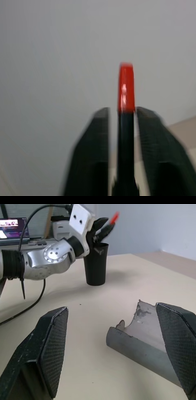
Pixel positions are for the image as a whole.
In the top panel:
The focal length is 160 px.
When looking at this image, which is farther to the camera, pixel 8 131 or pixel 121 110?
pixel 8 131

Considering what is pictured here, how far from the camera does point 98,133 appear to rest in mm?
76

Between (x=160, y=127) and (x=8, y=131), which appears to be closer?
(x=160, y=127)

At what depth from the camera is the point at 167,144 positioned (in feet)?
0.218

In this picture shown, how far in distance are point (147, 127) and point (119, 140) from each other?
0.025 m

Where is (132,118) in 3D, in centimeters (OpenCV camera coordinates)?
(2.0, 1.2, 9.5)

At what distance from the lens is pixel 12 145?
867mm

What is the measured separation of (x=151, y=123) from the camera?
0.253 ft

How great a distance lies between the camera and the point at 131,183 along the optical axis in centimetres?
8.5

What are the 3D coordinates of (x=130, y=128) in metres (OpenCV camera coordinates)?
(0.019, 0.018, 0.093)

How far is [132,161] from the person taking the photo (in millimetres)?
89

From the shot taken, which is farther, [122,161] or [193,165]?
[122,161]

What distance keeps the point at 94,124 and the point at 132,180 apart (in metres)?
0.037

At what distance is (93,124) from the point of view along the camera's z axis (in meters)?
0.083

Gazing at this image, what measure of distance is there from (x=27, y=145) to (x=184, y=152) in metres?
0.890

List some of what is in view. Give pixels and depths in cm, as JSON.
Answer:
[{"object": "marker", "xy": [126, 88], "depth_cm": 10.3}]

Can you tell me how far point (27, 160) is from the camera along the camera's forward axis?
864 millimetres
